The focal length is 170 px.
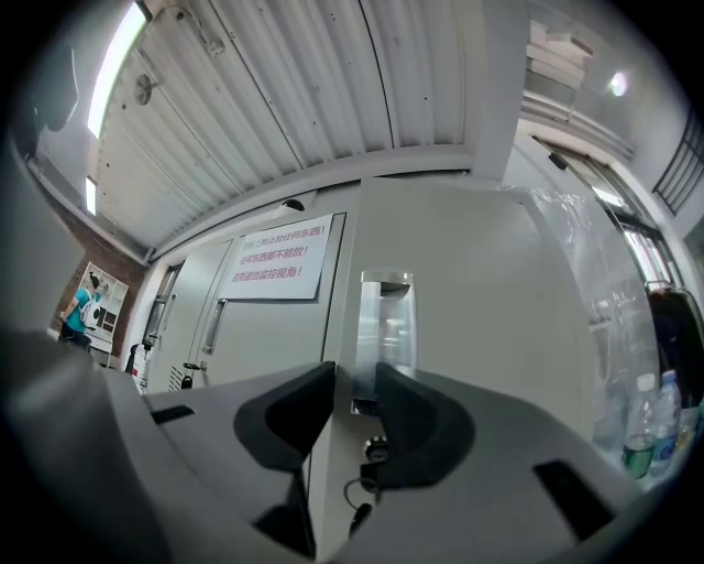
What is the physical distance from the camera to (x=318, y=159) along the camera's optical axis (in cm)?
112.0

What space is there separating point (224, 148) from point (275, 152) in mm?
466

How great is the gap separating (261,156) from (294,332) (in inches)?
61.46

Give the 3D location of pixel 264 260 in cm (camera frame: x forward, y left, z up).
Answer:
(26.7, 15.6, 3.7)

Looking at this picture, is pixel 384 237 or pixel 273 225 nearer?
pixel 384 237

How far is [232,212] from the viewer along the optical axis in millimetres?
1384

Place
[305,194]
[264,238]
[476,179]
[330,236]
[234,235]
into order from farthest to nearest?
[305,194] > [476,179] > [234,235] > [264,238] > [330,236]

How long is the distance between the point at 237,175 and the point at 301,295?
1.749 metres

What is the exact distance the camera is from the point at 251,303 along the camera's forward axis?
233 mm

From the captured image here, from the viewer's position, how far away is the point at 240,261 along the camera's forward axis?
0.952 ft

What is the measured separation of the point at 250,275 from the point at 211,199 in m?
2.055

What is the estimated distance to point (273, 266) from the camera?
0.253m

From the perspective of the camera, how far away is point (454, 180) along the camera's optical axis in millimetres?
870

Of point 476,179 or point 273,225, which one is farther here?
point 476,179

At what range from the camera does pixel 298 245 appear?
0.258 metres

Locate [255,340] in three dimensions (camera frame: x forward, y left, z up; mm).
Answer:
(200, 134, -80)

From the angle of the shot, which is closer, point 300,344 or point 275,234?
point 300,344

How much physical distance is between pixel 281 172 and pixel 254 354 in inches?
60.66

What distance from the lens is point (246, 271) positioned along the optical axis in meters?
0.269

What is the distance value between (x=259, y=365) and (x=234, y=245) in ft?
0.932

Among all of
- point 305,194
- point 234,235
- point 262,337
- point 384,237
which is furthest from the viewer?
point 305,194

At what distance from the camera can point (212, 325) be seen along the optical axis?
23.8 centimetres

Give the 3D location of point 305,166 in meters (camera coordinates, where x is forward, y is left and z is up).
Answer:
(1.167, 0.401, 0.936)
